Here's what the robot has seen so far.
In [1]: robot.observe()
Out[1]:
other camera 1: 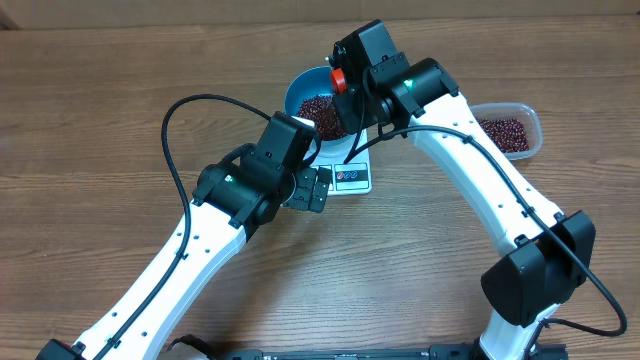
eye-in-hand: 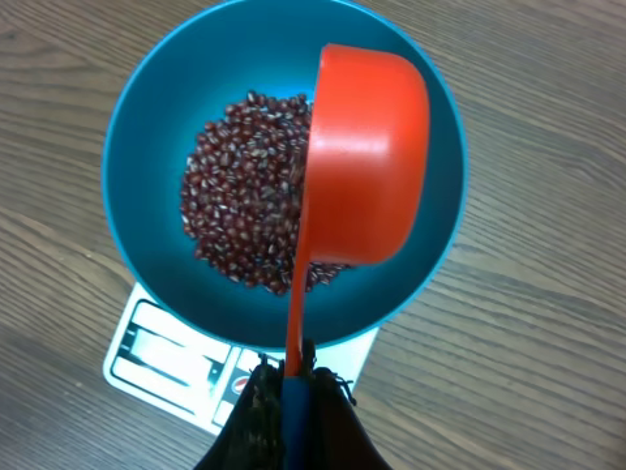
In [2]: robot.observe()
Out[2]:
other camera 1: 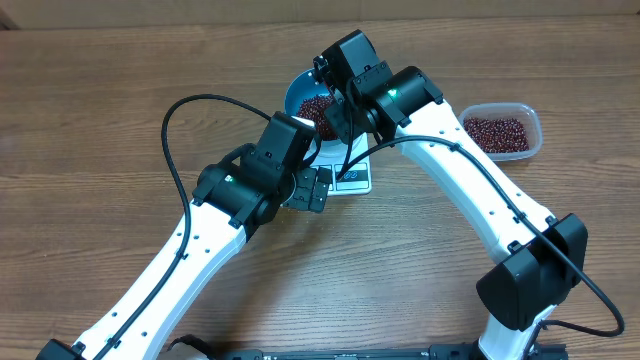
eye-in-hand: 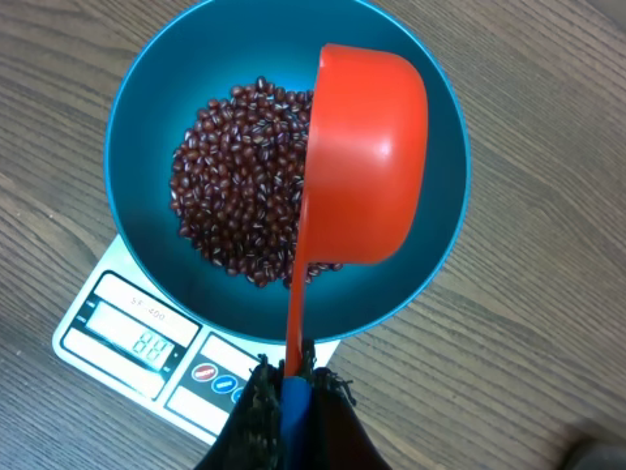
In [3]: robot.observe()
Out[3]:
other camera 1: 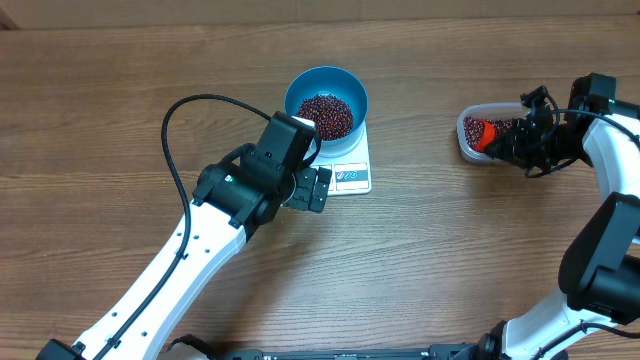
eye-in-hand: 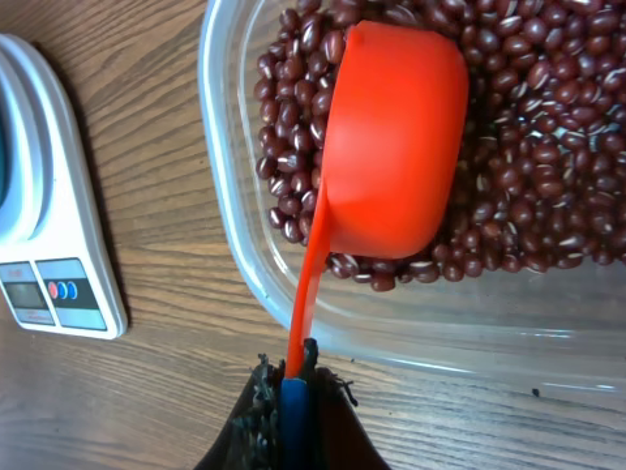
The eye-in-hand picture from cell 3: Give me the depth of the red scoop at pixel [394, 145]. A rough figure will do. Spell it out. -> One hundred millimetres.
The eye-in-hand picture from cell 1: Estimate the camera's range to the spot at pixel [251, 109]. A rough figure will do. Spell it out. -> Two hundred forty-nine millimetres.
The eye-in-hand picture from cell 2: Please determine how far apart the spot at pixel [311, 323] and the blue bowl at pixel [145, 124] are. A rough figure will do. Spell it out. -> One hundred twenty-six millimetres.
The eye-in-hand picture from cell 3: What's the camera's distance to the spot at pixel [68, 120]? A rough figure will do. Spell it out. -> Two hundred sixty-seven millimetres.
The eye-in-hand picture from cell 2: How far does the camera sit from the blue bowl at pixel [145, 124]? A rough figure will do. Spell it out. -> Two hundred four millimetres.
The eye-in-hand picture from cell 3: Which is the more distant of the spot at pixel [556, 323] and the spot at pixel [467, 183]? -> The spot at pixel [556, 323].
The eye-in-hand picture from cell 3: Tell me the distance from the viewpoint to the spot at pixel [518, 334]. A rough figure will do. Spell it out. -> One hundred sixty-one millimetres.
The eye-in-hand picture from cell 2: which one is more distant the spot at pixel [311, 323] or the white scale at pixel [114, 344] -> The white scale at pixel [114, 344].
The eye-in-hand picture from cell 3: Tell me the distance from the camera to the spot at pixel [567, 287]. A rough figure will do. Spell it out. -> One hundred forty-nine millimetres.
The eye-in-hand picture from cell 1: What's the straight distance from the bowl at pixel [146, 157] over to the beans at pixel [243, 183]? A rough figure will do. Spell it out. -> Fifty-four millimetres.
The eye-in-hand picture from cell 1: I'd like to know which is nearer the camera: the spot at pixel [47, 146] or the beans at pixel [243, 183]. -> The beans at pixel [243, 183].
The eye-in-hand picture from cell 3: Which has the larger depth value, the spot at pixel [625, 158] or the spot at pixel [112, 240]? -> The spot at pixel [112, 240].
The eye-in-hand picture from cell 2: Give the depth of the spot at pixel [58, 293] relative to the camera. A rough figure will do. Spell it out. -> Two hundred sixty-six millimetres.
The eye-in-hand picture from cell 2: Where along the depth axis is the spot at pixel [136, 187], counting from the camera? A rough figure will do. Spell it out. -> One hundred ninety-nine millimetres.
